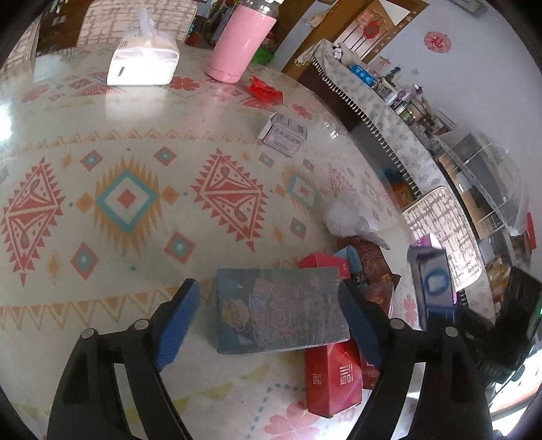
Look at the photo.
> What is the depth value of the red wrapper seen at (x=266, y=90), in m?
Approximately 0.313 metres
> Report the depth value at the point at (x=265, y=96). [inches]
Approximately 12.4 inches
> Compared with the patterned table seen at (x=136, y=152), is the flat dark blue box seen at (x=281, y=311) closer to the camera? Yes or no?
Yes
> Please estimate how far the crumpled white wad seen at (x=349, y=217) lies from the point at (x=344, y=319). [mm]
Approximately 105 millimetres
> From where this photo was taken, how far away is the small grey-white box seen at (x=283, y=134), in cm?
Approximately 23.7 centimetres
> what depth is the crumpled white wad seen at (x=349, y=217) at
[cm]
Approximately 19.7 centimetres
